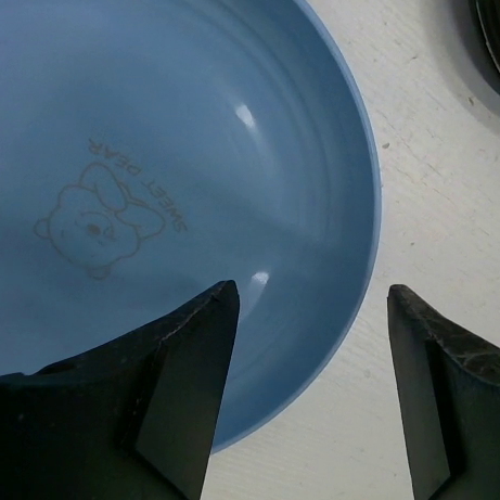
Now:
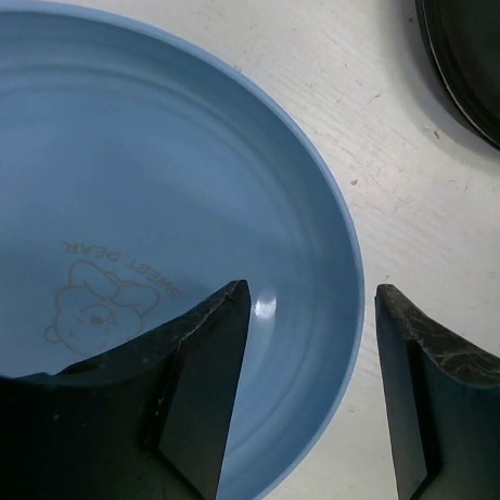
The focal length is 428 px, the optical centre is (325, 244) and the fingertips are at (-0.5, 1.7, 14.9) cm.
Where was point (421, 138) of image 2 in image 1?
[455, 103]
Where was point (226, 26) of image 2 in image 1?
out of view
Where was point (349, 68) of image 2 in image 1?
[389, 27]
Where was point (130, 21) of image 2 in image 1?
out of view
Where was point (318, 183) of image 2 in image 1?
[355, 142]
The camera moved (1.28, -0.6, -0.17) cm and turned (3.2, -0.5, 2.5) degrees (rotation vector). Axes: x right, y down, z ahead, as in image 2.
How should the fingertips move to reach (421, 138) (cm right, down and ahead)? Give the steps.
Same point in image 1: (455, 103)
Lens distortion: small
Corrected for the turn = (455, 103) rotated by (-3.2, 0.5, -2.5) degrees = (451, 123)
Disparity in x = 451 - 421 = 30 px
Pixels from centre = 451 - 325 = 126 px
Depth = (focal length · move right - pixels from centre · move ahead) / disparity = (428 · 1.28 - 126 · (-0.17)) / 30 = (547.84 - (-21.42)) / 30 = 569.26 / 30 = 19.0 cm
Right of the camera = (x - centre x) · depth / focal length = (421 - 325) · 19.0 / 428 = 4.3 cm
Down from the camera = (y - centre y) · depth / focal length = (138 - 244) · 19.0 / 428 = -4.7 cm
Offset = (right, down, depth) - fingertips = (4.3, -4.7, 19.0) - (-0.5, 1.7, 14.9) = (4.8, -6.4, 4.1) cm
Between the fingers? no
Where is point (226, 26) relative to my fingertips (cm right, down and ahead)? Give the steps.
Same point in image 1: out of view, so can't triangulate
Estimated depth ≈ 15.5 cm
Right of the camera ≈ -3.7 cm
Down from the camera ≈ -8.0 cm
Offset = (right, down, depth) - fingertips = (-3.7, -8.0, 15.5) - (-0.5, 1.7, 14.9) = (-3.2, -9.7, 0.6) cm
Between the fingers? no
